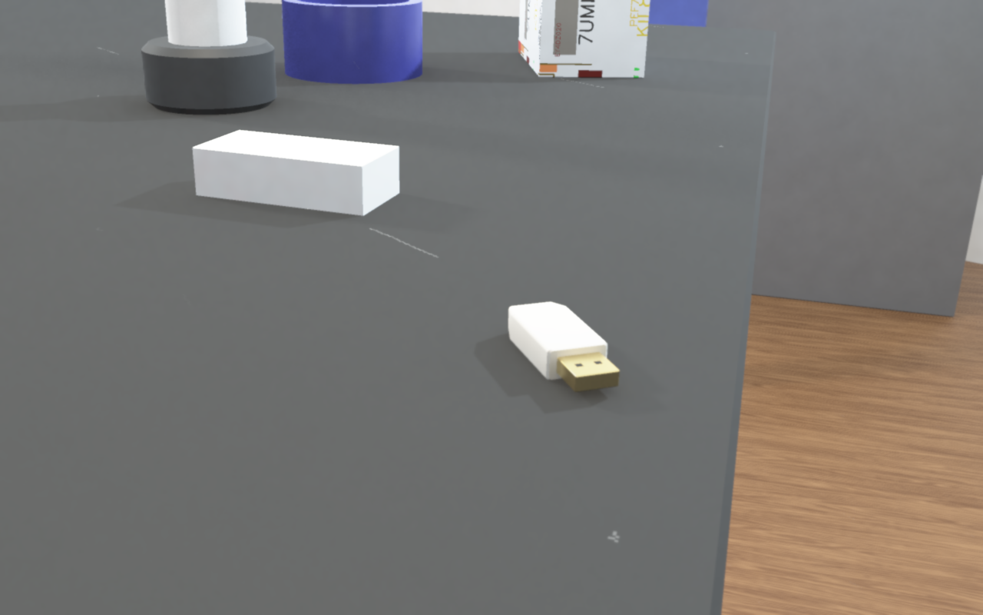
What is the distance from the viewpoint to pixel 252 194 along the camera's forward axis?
1.349 ft

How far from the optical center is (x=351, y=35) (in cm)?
65.7

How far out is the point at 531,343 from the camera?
274mm

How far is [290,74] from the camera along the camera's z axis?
68.7 cm

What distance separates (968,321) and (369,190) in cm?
273.8

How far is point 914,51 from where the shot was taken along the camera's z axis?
8.567ft

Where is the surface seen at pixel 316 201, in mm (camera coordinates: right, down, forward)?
(-68, -41, 403)

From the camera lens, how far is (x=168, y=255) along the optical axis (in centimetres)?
35.1

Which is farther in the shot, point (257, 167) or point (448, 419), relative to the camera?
point (257, 167)

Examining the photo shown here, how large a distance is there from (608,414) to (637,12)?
0.51m

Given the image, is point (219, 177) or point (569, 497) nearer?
point (569, 497)

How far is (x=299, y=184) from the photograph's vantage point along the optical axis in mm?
403

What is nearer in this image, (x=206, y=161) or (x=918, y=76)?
(x=206, y=161)

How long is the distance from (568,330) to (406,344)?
4.5 centimetres

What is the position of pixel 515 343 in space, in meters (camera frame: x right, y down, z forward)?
(0.007, 0.010, 0.286)

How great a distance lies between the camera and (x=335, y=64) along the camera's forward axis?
0.66 metres

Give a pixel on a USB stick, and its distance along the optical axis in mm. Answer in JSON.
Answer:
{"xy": [561, 346], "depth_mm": 266}

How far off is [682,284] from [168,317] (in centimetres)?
15.9
